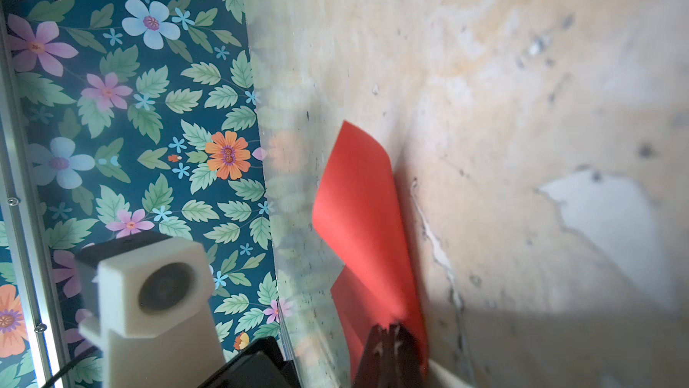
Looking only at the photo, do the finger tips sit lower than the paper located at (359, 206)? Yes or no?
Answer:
yes
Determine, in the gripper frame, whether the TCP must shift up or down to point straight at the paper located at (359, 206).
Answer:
up
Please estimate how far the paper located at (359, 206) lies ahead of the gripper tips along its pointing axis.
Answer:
approx. 6 mm
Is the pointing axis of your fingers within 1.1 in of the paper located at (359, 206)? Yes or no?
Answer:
no
